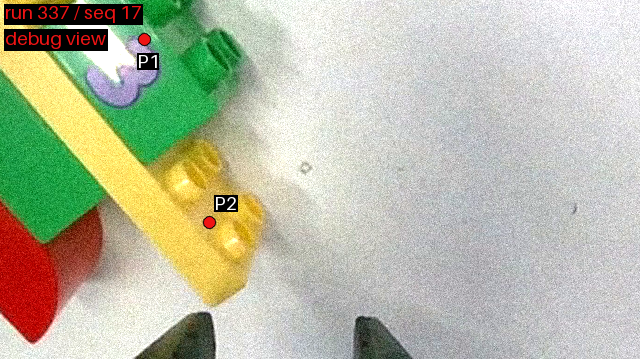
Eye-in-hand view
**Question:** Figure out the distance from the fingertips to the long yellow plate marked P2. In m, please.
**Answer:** 0.03

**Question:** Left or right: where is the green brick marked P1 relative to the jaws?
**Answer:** left

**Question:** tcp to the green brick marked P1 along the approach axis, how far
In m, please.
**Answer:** 0.03

